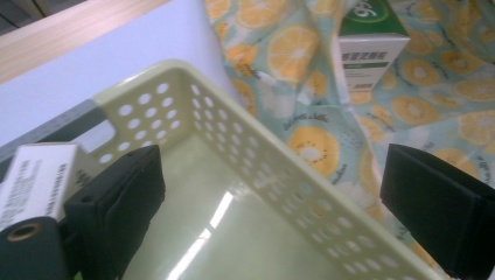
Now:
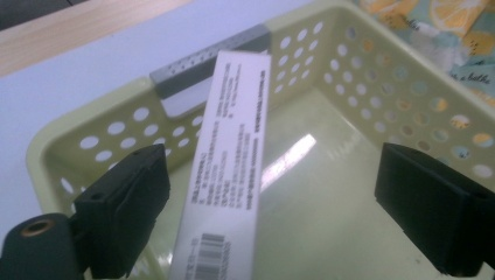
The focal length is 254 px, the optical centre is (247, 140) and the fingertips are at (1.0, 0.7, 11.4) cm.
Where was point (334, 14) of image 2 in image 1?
[174, 75]
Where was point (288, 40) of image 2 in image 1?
[129, 106]
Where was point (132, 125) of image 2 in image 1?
out of view
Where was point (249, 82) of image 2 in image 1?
[44, 180]
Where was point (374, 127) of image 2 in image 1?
[242, 170]
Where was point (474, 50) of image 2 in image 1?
[316, 90]
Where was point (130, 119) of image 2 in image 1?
out of view
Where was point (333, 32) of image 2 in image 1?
[182, 88]
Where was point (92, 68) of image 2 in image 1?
out of view
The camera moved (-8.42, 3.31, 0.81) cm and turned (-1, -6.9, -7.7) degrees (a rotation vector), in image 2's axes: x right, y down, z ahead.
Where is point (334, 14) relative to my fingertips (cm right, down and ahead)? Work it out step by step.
Same point in image 1: (174, 75)
Lens distortion: small
Corrected for the turn = (174, 75) rotated by (1, 6.9, 7.7) degrees = (215, 65)
Shift in x = 215 − 334 = -119 px
Pixels from centre = 215 − 247 = -32 px
Depth = (focal length × move right − pixels from centre × move ahead) ÷ shift = (254 × (-8.42) − (-32) × 0.81) ÷ (-119) = (-2138.68 − (-25.92)) ÷ (-119) = -2112.76 ÷ (-119) = 17.8 cm
Right of the camera = (x − centre x) × depth ÷ focal length = (334 − 247) × 17.8 ÷ 254 = 6.1 cm
Down from the camera = (y − centre y) × depth ÷ focal length = (14 − 140) × 17.8 ÷ 254 = -8.8 cm
From the fingertips = (right, down, depth) − fingertips = (6.1, -8.8, 17.8) − (1.0, 0.7, 11.4) = (5.1, -9.5, 6.4) cm
If I closed now, would that point be between the fingertips? no
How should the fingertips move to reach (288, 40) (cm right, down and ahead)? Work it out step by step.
Same point in image 1: (129, 106)
Lens distortion: small
Corrected for the turn = (129, 106) rotated by (1, 6.9, 7.7) degrees = (170, 90)
Shift in x = 170 − 288 = -118 px
Pixels from centre = 170 − 247 = -77 px
Depth = (focal length × move right − pixels from centre × move ahead) ÷ shift = (254 × (-8.42) − (-77) × 0.81) ÷ (-118) = (-2138.68 − (-62.37)) ÷ (-118) = -2076.31 ÷ (-118) = 17.6 cm
Right of the camera = (x − centre x) × depth ÷ focal length = (288 − 247) × 17.6 ÷ 254 = 2.8 cm
Down from the camera = (y − centre y) × depth ÷ focal length = (40 − 140) × 17.6 ÷ 254 = -6.9 cm
From the fingertips = (right, down, depth) − fingertips = (2.8, -6.9, 17.6) − (1.0, 0.7, 11.4) = (1.8, -7.6, 6.2) cm
If I closed now, would that point be between the fingertips? no
